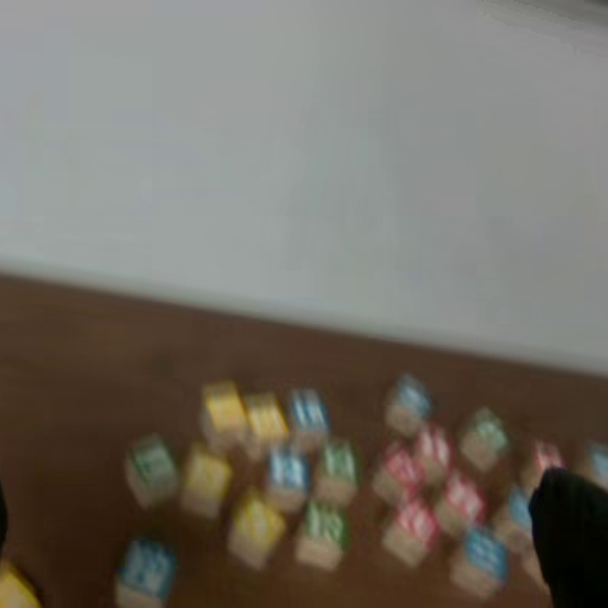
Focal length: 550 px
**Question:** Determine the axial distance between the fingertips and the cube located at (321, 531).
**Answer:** 22.2 cm

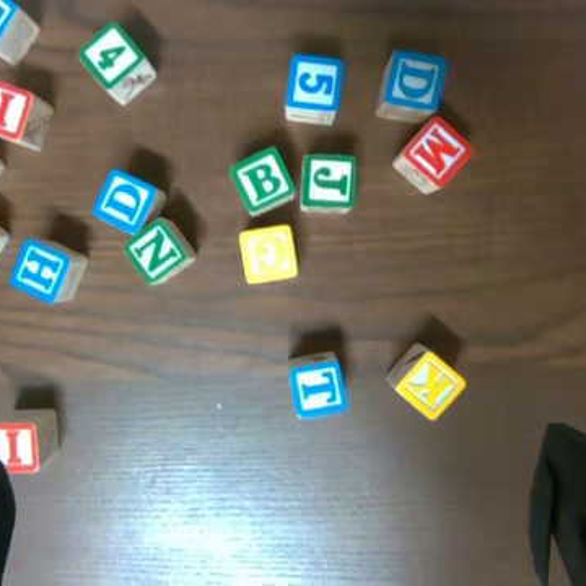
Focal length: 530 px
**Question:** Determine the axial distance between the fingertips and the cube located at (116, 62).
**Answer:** 26.0 cm

